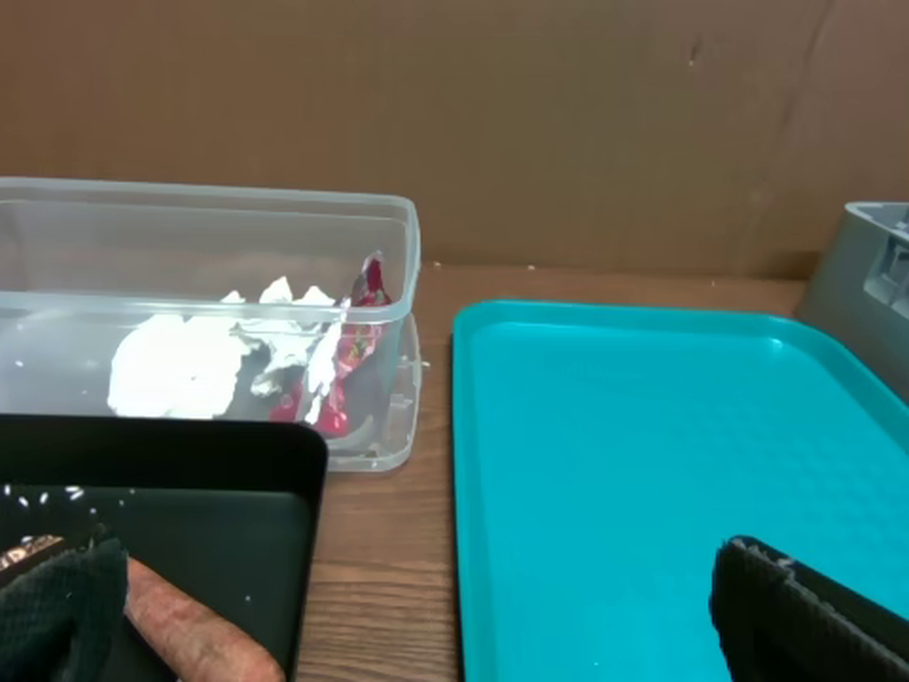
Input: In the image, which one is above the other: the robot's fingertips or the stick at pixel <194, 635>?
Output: the robot's fingertips
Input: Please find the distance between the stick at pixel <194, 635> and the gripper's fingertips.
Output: 6.8 in
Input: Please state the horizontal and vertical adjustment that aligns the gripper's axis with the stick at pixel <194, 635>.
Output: left 3.3 in; down 4.9 in
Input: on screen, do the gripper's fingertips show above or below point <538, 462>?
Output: below
